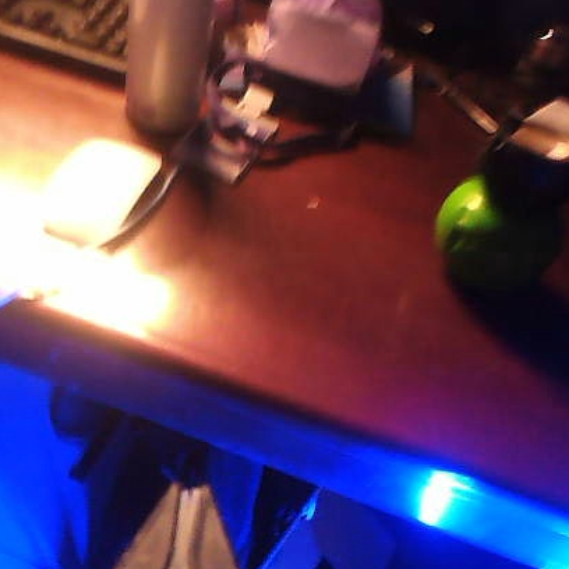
Is the target, the cap seen at (532, 166), left or right of where the fingers are?
Answer: Right.
what's the forward distance to the cap seen at (532, 166) from the fingertips along the approach axis
Answer: 0.301 meters.
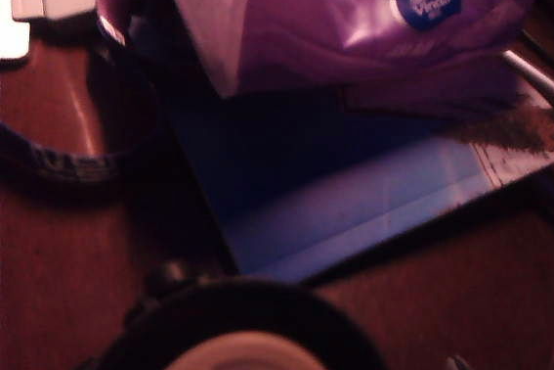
Is the target, the purple tissue pack seen at (371, 6), left or right of where the fingers are?
Answer: Right.
what's the forward distance to the blue folder seen at (362, 192) from the fingertips along the approach axis
Answer: 0.069 meters.
